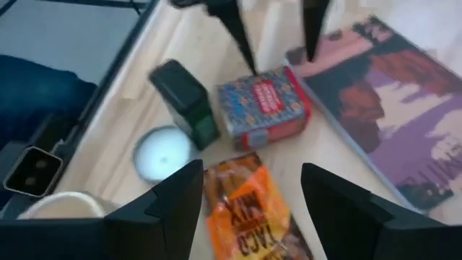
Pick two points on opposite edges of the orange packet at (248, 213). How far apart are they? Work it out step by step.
Physical size: about 7.6 cm
Edges: (206, 222), (287, 205)
Size in the image = sqrt((287 - 206)^2 + (222 - 205)^2) = 83 px
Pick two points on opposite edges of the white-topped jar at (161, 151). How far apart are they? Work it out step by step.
Physical size: about 5.8 cm
Edges: (135, 169), (187, 135)
Size in the image = sqrt((187 - 135)^2 + (169 - 135)^2) = 62 px
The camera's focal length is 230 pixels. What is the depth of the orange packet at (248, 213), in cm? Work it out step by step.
Distance from the camera = focal length * physical size / size in the image = 230 * 7.6 / 83 = 21.1 cm
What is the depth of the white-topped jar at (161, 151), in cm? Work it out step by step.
Distance from the camera = focal length * physical size / size in the image = 230 * 5.8 / 62 = 21.5 cm
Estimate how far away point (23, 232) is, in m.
0.03
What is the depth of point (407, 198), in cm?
20.8
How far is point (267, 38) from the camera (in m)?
0.33
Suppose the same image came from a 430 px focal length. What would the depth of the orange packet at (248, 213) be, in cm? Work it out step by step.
Distance from the camera = focal length * physical size / size in the image = 430 * 7.6 / 83 = 39.4 cm
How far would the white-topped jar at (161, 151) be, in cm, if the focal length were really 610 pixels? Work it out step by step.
Distance from the camera = focal length * physical size / size in the image = 610 * 5.8 / 62 = 57.1 cm
